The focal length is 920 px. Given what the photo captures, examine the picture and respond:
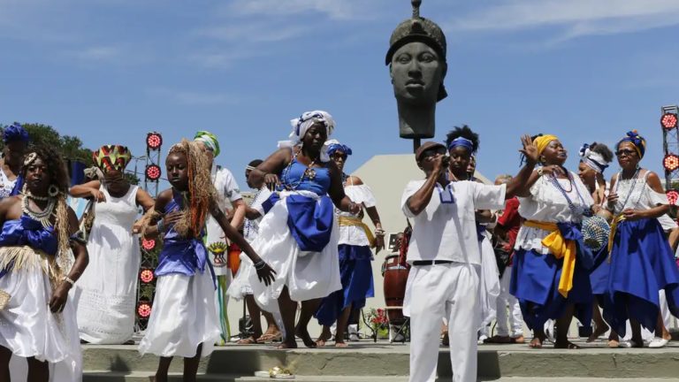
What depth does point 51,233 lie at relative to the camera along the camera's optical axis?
647 cm

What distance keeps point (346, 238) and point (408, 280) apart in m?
2.39

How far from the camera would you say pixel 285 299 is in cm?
762

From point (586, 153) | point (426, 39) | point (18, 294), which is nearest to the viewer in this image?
point (18, 294)

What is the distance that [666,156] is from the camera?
1644 centimetres

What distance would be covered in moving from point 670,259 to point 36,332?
17.3ft

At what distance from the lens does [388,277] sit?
12719 millimetres

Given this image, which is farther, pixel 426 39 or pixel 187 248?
pixel 426 39

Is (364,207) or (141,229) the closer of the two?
(141,229)

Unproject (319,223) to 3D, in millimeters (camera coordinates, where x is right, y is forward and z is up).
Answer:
(-162, 7531, -263)

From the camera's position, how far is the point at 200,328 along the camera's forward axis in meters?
6.80

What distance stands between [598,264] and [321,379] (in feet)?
11.4

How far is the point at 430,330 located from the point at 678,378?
2.13 metres

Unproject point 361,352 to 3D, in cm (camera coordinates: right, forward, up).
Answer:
(17, 733, -128)

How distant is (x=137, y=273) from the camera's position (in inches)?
365

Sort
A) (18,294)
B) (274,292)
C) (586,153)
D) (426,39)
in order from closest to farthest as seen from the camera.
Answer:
1. (18,294)
2. (274,292)
3. (586,153)
4. (426,39)

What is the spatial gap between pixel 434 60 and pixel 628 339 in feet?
31.8

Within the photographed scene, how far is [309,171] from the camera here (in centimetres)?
765

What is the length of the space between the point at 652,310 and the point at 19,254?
524cm

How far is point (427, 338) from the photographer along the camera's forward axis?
247 inches

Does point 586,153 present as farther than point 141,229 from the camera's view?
Yes

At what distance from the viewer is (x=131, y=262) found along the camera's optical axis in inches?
360

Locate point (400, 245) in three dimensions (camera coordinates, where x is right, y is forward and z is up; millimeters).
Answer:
(750, 11422, -673)
